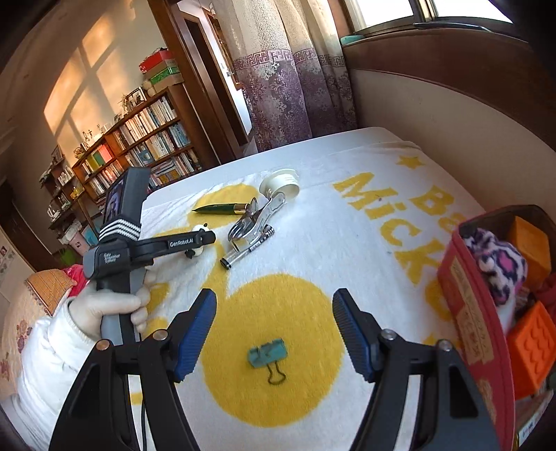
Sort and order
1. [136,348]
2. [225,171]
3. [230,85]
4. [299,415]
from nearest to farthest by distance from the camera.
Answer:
[136,348] < [299,415] < [225,171] < [230,85]

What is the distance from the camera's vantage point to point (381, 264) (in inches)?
7.71

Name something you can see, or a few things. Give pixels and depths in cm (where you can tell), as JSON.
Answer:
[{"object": "panda", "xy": [199, 229]}, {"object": "red container", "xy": [466, 312]}, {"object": "pen", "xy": [247, 250], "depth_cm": 26.9}, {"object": "teal binder clip", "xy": [268, 353], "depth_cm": 16.0}]

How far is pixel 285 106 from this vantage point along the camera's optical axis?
0.64 meters

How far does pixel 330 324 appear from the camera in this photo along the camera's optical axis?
0.561 ft

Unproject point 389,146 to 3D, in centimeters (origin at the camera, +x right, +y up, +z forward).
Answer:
(24.3, 18.6, 36.3)

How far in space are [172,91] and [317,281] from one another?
163.4 cm

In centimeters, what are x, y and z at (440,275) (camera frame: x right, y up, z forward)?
(15.8, -3.7, 15.2)

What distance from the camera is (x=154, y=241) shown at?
0.18 metres

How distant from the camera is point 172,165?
1.62 meters

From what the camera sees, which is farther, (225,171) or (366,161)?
(225,171)

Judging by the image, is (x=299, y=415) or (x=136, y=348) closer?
(x=136, y=348)

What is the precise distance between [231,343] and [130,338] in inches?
4.19

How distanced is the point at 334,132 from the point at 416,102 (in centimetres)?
49.5

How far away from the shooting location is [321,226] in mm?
265

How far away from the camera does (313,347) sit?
0.527ft

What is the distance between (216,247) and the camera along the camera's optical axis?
30.3cm

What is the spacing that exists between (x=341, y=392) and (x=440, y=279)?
0.14 m
